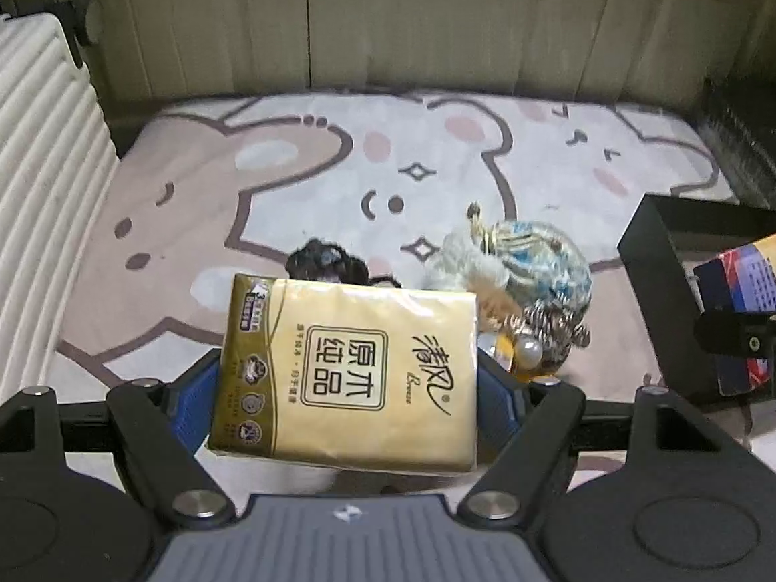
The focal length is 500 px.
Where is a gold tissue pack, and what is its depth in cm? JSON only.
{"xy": [334, 374], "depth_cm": 13.0}
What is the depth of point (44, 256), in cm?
36.5
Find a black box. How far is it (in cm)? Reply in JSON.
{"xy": [679, 226], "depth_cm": 40.2}
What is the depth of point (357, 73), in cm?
57.3
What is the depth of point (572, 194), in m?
0.472
